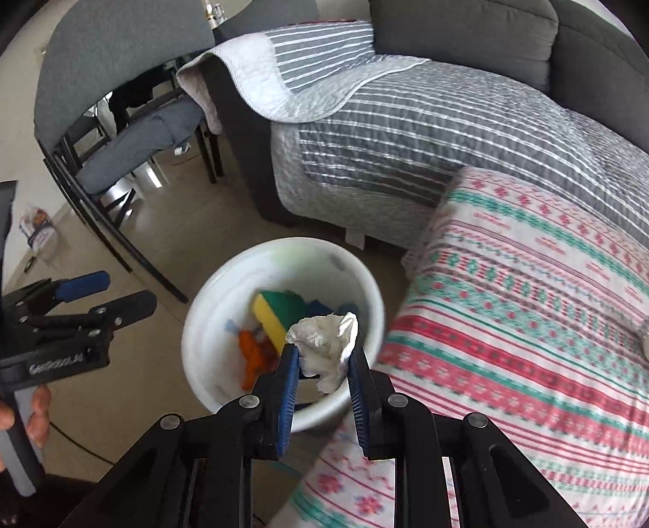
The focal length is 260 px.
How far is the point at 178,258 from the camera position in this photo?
0.77 meters

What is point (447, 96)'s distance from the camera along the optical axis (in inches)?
12.24

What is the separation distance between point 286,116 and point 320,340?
40.1cm

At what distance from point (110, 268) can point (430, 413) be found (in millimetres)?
1176

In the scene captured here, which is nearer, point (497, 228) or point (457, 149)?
point (497, 228)

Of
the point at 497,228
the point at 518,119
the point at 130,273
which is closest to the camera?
the point at 497,228

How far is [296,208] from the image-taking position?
1.870ft

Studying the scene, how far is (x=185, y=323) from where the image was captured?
0.23 meters

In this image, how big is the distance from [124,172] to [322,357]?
0.56m

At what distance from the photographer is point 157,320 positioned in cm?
61.9

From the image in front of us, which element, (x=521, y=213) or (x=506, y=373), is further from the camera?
(x=521, y=213)

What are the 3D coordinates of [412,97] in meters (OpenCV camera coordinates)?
(0.128, -0.248, 0.320)

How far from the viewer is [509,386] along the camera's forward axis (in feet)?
0.44

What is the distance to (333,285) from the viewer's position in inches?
11.26

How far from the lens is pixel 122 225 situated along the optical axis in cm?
103.1

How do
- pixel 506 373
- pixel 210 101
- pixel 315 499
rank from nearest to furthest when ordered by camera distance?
pixel 315 499, pixel 506 373, pixel 210 101

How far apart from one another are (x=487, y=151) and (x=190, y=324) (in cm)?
39.7

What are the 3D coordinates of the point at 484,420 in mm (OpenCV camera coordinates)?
(48, 45, 57)

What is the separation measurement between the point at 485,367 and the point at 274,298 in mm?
212

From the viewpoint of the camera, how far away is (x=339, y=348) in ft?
0.36

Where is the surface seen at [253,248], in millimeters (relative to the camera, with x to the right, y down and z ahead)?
(-75, -17, 274)

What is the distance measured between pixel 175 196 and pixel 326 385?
1213 millimetres

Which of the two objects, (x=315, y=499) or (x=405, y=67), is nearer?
(x=315, y=499)
